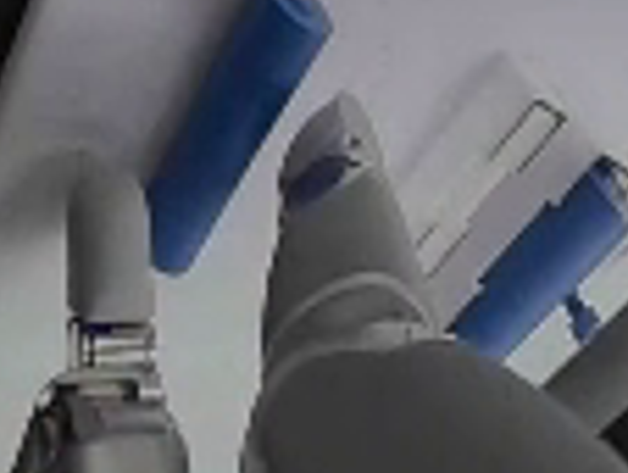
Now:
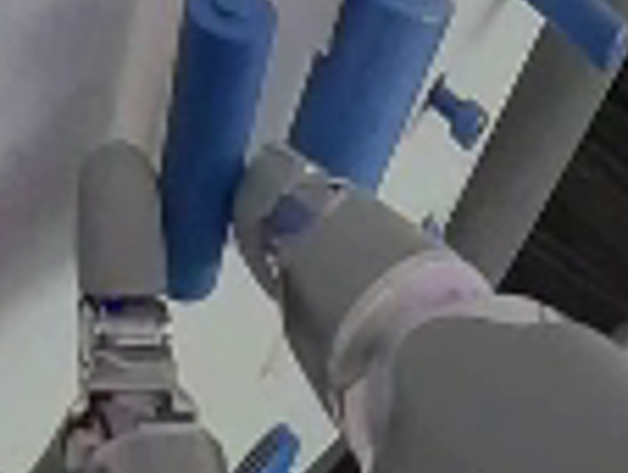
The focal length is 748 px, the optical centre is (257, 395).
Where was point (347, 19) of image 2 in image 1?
[574, 189]
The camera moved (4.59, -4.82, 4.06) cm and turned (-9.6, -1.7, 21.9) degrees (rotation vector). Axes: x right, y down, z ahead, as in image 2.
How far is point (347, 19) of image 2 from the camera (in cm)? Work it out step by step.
Match in image 1: (574, 189)
Lens distortion: too large to triangulate
Depth by eye ~ 13.6 cm
